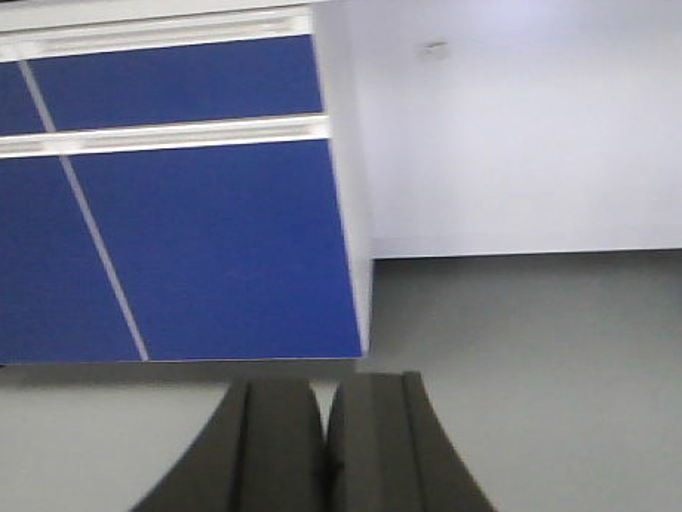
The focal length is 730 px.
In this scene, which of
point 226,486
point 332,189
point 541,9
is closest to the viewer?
point 226,486

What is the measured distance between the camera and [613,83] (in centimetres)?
122.1

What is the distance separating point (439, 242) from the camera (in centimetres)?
145.8

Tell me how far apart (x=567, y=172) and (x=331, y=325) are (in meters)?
0.522

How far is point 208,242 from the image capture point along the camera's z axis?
109.5cm

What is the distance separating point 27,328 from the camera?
122.9 centimetres

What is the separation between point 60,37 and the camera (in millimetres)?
911

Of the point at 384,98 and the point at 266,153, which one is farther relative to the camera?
the point at 384,98

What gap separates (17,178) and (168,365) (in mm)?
469

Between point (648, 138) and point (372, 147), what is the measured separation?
47.7cm

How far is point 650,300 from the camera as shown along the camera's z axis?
1325 millimetres

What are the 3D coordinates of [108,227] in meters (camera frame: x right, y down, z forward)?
(-0.348, -0.042, 1.088)

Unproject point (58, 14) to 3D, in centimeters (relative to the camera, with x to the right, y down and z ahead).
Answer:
(-34.6, -29.7, 88.6)

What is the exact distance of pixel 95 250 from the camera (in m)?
1.116

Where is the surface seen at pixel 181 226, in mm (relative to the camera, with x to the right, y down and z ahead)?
(-236, -44, 1078)

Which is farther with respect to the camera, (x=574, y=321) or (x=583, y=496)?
(x=574, y=321)

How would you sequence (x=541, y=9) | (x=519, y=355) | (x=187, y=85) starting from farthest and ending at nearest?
(x=519, y=355)
(x=541, y=9)
(x=187, y=85)

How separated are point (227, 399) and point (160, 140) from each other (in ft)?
3.053

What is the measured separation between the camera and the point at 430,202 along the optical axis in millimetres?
1400

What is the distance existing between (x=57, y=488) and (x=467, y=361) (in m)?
0.703

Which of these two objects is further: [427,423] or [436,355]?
[436,355]

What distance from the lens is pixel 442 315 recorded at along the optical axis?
1.368 meters

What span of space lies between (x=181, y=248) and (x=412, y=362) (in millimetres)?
469
